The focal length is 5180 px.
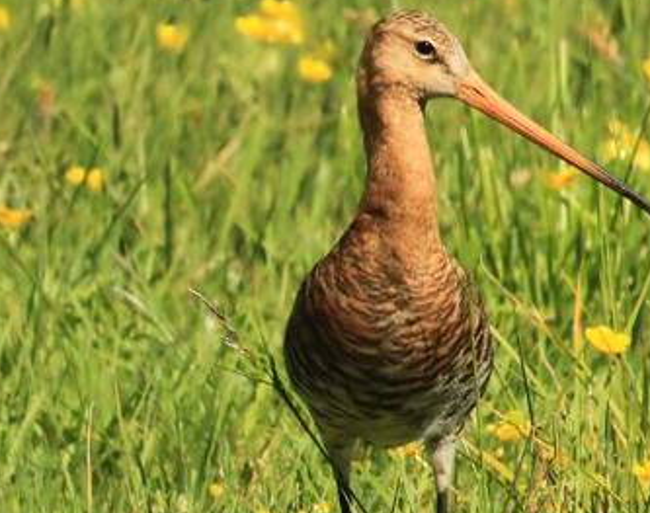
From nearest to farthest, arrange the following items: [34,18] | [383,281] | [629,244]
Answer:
[383,281] → [629,244] → [34,18]

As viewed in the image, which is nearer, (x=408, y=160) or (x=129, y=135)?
(x=408, y=160)

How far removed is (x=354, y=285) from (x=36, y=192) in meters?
2.55

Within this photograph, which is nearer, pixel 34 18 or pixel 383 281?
pixel 383 281

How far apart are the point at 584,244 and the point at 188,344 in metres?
0.79

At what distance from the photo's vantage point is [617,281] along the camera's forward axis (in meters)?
9.90

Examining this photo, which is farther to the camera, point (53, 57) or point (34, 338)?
point (53, 57)

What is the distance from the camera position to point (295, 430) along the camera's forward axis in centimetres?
963

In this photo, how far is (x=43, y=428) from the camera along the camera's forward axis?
31.3 feet

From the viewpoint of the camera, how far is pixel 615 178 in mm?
9576

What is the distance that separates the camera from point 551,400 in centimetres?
873

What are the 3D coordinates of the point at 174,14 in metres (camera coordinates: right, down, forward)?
(-0.36, -0.58, 12.36)

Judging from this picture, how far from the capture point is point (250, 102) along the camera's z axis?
1186 centimetres

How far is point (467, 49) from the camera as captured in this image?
12.0 metres

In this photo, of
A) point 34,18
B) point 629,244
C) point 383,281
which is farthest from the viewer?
point 34,18

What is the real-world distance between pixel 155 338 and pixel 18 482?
112 centimetres

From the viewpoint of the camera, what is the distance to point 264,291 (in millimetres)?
10500

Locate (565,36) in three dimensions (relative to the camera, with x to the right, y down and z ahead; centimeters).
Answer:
(57, -52, 1233)

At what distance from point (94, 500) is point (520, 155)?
2.25m

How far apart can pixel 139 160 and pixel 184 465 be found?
2202 millimetres

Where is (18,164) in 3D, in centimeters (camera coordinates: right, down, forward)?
(-67, -20, 1123)

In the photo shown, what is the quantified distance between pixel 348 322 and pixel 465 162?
2.04 metres

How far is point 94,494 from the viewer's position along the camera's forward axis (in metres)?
9.06
